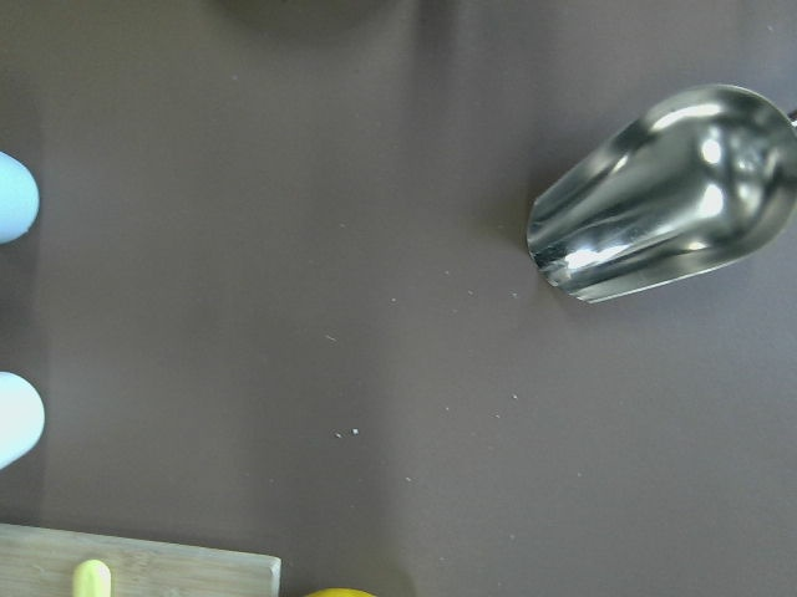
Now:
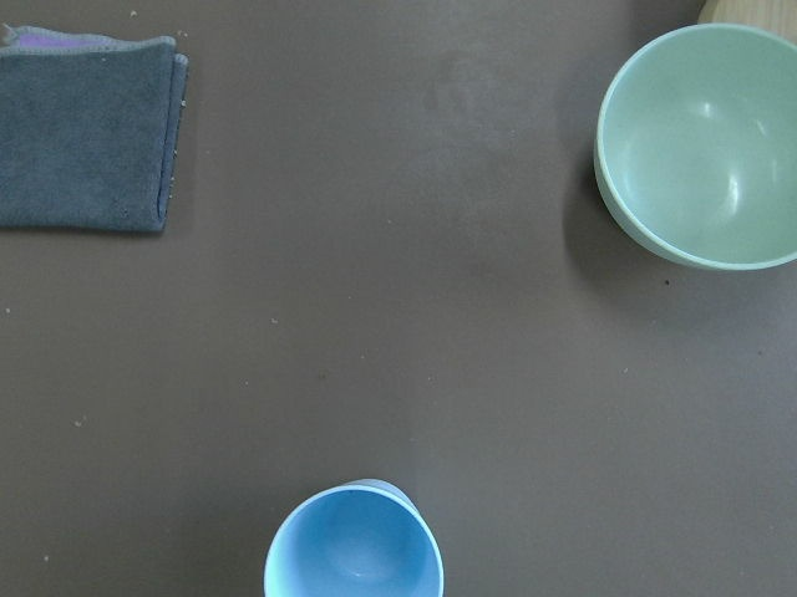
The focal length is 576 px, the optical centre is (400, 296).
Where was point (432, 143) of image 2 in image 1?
out of view
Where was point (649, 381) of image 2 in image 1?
[256, 89]
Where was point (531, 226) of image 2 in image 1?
out of view
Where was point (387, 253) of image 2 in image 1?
out of view
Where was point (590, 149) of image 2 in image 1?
out of view
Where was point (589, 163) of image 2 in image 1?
out of view
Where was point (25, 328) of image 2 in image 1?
out of view
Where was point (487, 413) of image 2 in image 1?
[111, 108]
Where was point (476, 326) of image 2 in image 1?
[109, 29]
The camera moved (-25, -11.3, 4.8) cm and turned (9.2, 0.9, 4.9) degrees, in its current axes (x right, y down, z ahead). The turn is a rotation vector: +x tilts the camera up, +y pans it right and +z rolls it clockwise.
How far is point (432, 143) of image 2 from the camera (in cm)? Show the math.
Match in image 1: out of view, so can't triangulate
Estimated depth ≈ 36.0 cm
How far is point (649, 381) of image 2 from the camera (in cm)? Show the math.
Match in image 1: (256, 89)
Lens distortion: small
With the camera's turn undone = (256, 89) rotated by (-9.2, -0.9, -4.9) degrees = (240, 201)
Shift in x = 240 − 649 = -409 px
Pixels from centre = 240 − 400 = -160 px
Depth = (focal length × move right − pixels from centre × move ahead) / shift = (576 × (-25) − (-160) × 4.8) / (-409) = (-14400 − (-768)) / (-409) = -13632 / (-409) = 33.3 cm
